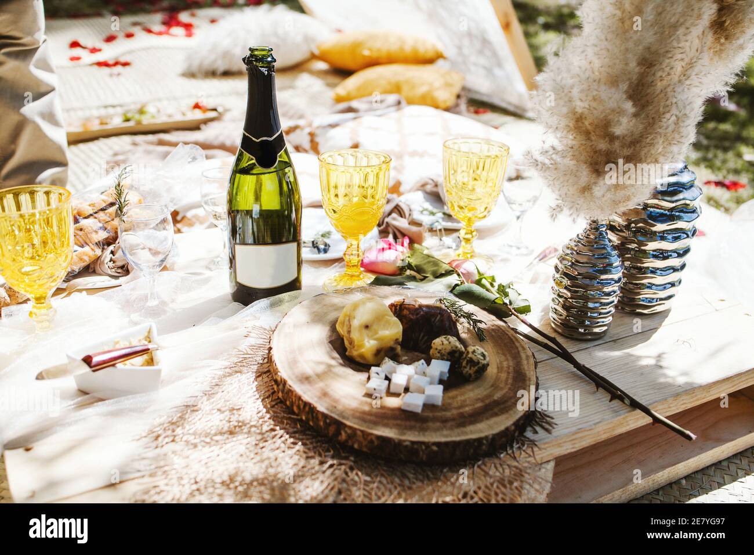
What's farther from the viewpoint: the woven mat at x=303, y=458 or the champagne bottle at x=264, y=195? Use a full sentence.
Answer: Of the woven mat at x=303, y=458 and the champagne bottle at x=264, y=195, the camera is farther from the champagne bottle.
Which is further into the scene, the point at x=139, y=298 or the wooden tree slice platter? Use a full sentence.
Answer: Of the point at x=139, y=298 and the wooden tree slice platter, the camera is farther from the point at x=139, y=298.
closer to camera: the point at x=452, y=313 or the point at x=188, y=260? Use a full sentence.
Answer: Of the two, the point at x=452, y=313 and the point at x=188, y=260, the one nearest the camera is the point at x=452, y=313.
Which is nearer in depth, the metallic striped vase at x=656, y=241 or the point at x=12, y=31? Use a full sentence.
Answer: Comparing the metallic striped vase at x=656, y=241 with the point at x=12, y=31, the nearer to the camera is the metallic striped vase at x=656, y=241.
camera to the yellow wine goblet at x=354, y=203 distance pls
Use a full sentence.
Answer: Looking through the camera, the yellow wine goblet at x=354, y=203 is about 107.4 centimetres away.
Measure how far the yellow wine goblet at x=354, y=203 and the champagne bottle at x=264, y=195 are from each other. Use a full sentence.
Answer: The actual distance between the yellow wine goblet at x=354, y=203 and the champagne bottle at x=264, y=195 is close to 11.1 centimetres.
